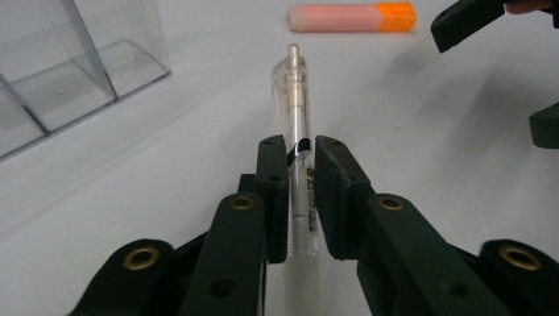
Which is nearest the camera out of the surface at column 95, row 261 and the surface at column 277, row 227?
the surface at column 277, row 227
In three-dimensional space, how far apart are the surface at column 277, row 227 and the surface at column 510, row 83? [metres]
0.256 meters
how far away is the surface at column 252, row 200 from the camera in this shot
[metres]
0.072 meters
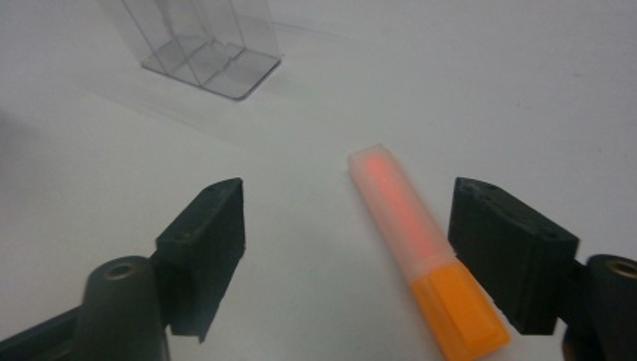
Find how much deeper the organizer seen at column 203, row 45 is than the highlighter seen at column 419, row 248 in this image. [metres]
0.090 meters
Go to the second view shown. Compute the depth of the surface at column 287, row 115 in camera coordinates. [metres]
0.237 meters
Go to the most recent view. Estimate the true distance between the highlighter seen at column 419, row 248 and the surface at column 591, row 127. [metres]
0.142 meters
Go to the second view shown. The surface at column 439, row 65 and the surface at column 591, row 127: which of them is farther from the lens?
the surface at column 439, row 65
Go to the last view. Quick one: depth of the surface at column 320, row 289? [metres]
0.161 meters
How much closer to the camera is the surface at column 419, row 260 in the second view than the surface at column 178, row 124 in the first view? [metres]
0.025 meters
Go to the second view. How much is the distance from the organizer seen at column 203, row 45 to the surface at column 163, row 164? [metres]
0.092 meters
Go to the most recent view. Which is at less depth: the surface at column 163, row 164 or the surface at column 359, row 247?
the surface at column 359, row 247
